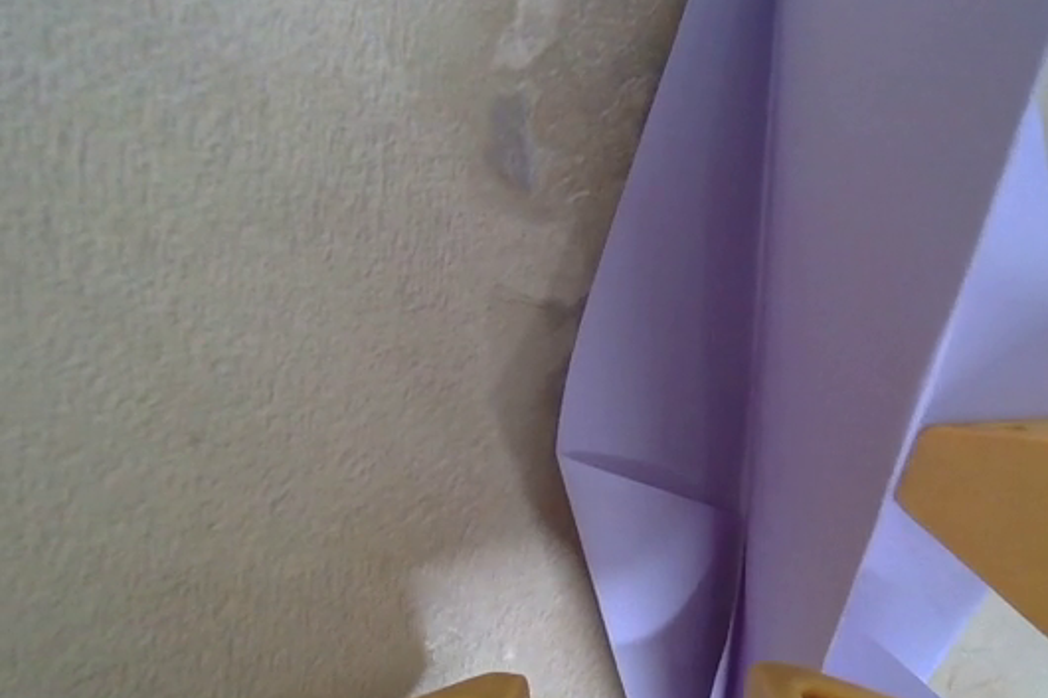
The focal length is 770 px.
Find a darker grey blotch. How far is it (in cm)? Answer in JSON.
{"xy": [511, 147], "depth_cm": 9.1}
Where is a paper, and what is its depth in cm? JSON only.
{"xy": [827, 275], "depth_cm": 10.6}
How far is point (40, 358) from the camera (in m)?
0.06
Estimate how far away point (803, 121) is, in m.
0.10
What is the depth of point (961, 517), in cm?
12.4
